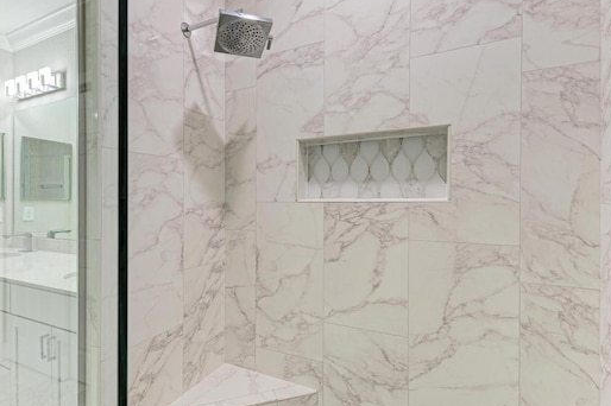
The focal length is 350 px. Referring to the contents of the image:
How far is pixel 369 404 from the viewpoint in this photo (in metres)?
1.39

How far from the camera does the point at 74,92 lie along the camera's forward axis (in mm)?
517

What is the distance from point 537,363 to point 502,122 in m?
0.80

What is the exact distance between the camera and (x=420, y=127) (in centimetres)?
130

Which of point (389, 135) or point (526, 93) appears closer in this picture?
point (526, 93)

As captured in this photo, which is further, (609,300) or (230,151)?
(230,151)

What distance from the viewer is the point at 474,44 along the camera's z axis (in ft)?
4.00

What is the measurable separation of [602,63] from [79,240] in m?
1.45

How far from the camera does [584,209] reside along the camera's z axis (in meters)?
1.10

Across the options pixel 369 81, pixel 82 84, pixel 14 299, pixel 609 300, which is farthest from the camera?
pixel 369 81

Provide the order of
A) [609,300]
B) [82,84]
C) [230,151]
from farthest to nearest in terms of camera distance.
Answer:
1. [230,151]
2. [609,300]
3. [82,84]

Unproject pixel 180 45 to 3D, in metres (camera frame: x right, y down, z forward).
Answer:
(-0.52, -0.65, 1.39)

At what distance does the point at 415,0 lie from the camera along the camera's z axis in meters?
1.30

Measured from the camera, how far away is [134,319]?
1.20m

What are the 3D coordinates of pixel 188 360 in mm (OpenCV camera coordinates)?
(-494, 661, 1448)

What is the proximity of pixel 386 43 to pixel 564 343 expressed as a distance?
119 centimetres

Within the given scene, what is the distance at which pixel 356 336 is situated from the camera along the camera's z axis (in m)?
1.41

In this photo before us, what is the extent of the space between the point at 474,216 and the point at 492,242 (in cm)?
10

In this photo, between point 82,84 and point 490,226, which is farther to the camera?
point 490,226

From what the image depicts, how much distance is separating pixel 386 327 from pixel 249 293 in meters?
0.64

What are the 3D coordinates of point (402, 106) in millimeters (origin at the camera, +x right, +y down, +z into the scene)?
(366, -369, 1325)

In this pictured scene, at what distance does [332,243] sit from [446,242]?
44cm

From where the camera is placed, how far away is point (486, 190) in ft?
3.98
